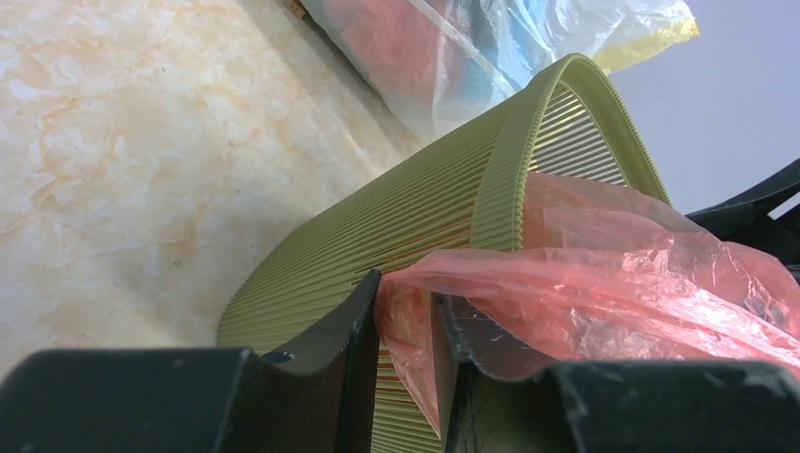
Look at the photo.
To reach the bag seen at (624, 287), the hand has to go right.
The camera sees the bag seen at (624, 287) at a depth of 13 centimeters.
